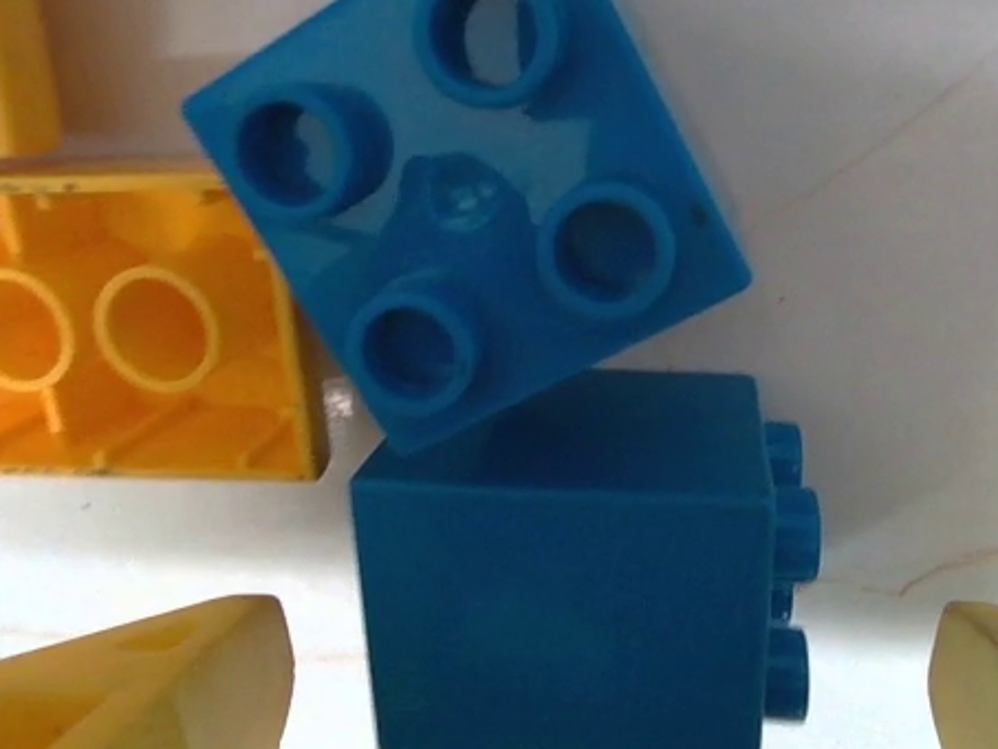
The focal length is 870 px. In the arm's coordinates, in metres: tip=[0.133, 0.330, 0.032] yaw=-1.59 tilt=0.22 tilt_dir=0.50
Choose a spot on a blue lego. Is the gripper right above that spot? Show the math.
Blue lego: pixel (457, 157)
Going straight down, the gripper lands at: (614, 644)
Offset right in the picture ≈ -0.010 m
Offset up in the picture ≈ 0.053 m
Picture right, in the arm's axes = (cos(yaw), sin(yaw)) = (cos(-1.59), sin(-1.59)) = (-0.019, -1.000)
Picture up, in the arm's axes = (-sin(yaw), cos(yaw)) = (1.000, -0.019)
Move = offset right · picture right + offset up · picture up = -0.010 · (-0.019, -1.000) + 0.053 · (1.000, -0.019) = (0.053, 0.009) m
New position = tip + move = (0.133, 0.330) + (0.053, 0.009) = (0.186, 0.339) m
Length of the move = √(0.053² + 0.009²) = 0.054 m
Lined up (within 0.02 m)? 0.054 ≥ 0.02, so no
